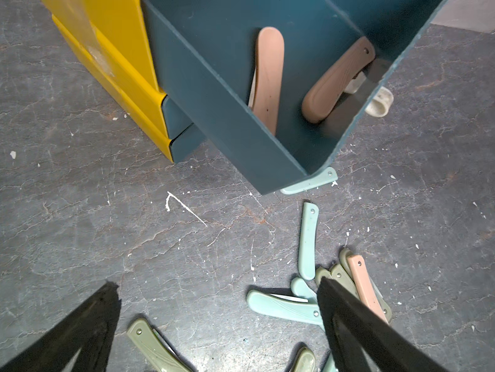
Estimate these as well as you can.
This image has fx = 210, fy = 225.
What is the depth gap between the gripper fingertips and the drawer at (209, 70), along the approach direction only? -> To be level with the drawer at (209, 70), the gripper must still advance 4.1 cm.
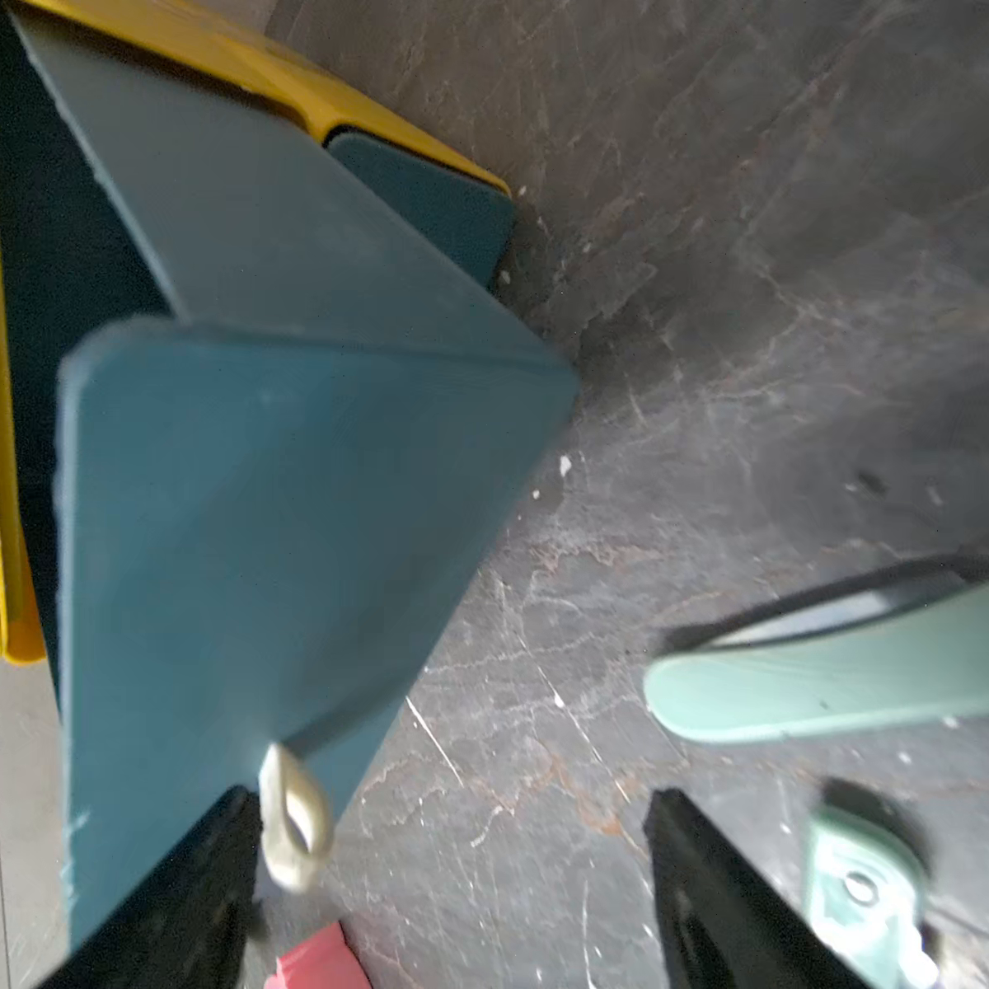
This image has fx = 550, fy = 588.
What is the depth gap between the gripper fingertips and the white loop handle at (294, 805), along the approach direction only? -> To be level with the white loop handle at (294, 805), the gripper must still advance 0.8 cm.
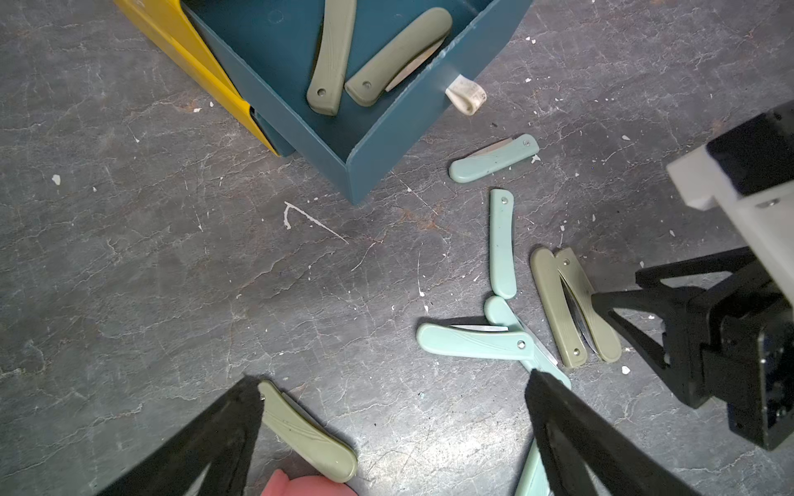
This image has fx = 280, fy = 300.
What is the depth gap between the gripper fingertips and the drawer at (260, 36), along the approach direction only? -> To be level with the drawer at (260, 36), the gripper must still advance 17.6 cm.
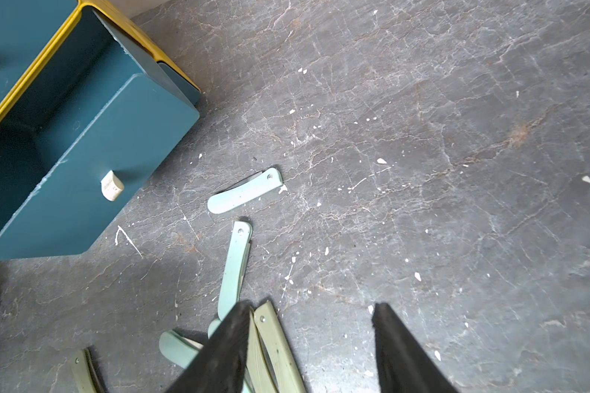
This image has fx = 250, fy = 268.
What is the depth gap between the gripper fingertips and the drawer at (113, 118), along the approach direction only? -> To be level with the drawer at (113, 118), the gripper must still advance 12.4 cm.
